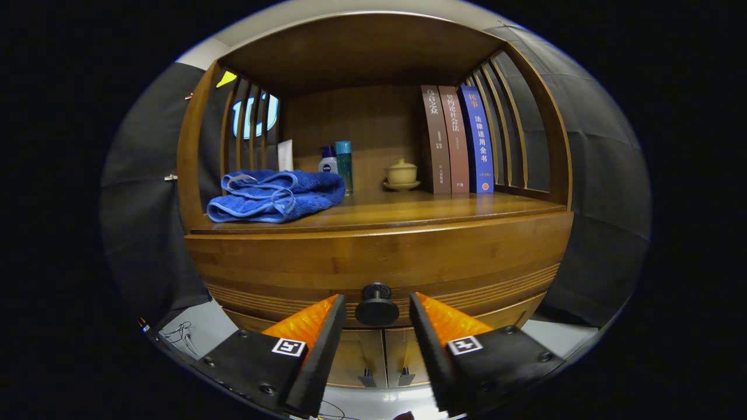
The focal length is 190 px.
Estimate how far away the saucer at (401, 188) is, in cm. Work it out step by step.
Actual size ~ 7.0 cm
Opposite edges: (386, 186), (417, 185)
Apparent size = sqrt((417 - 386)**2 + (186 - 185)**2) = 31 px
Depth = focal length * actual size / apparent size = 190 * 7.0 / 31 = 42.9 cm
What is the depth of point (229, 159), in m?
0.266
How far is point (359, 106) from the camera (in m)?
0.449
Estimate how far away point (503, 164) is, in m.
0.309
